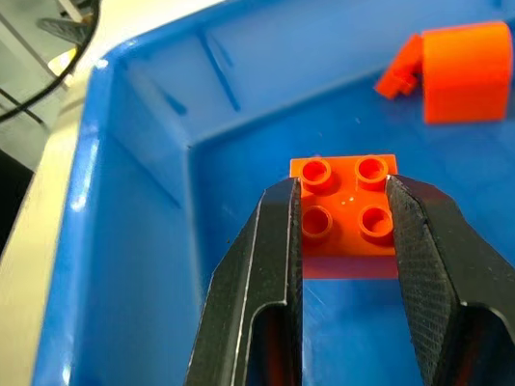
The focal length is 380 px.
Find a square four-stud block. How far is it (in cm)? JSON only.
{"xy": [346, 208], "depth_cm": 10.3}
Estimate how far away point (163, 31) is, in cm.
16.9
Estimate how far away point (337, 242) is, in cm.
9.7
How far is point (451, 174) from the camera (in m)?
0.156
